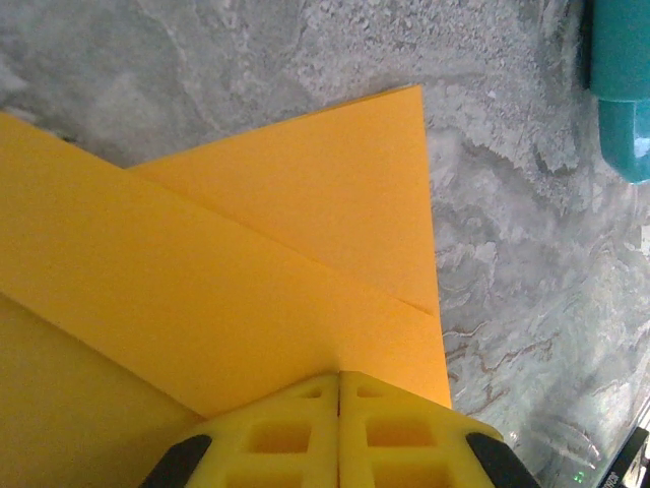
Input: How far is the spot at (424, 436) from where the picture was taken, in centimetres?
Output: Looks like 6.9 centimetres.
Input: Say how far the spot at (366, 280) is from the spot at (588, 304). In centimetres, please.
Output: About 17.2 centimetres apart.
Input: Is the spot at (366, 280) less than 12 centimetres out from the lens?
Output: Yep.
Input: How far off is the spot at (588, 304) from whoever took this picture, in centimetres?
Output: About 20.4 centimetres.
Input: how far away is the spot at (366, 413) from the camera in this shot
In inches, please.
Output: Roughly 2.8 inches from the viewpoint.
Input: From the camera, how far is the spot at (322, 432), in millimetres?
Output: I'd estimate 64 millimetres.
